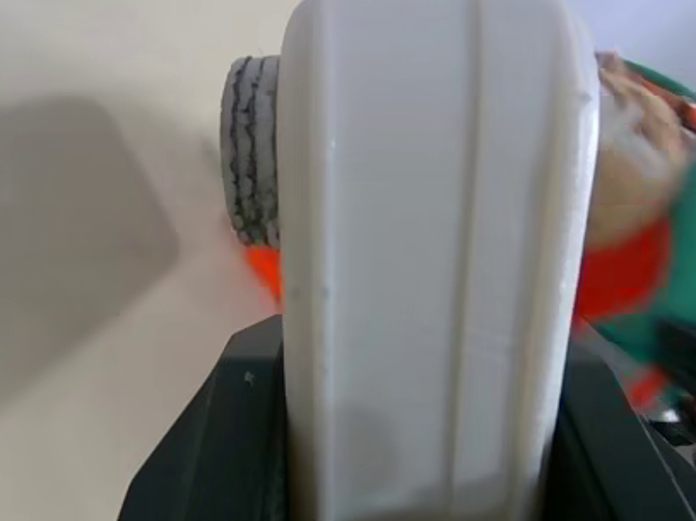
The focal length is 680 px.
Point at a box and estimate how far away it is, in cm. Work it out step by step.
Location: (435, 306)
Edges: (284, 338), (566, 338)
Apparent size = 566 - 284 = 282 px
Actual size ~ 2.7 cm
Depth = focal length * actual size / apparent size = 680 * 2.7 / 282 = 6.5 cm
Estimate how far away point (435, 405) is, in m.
0.064
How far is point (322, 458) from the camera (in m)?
0.066
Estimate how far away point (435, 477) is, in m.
0.066
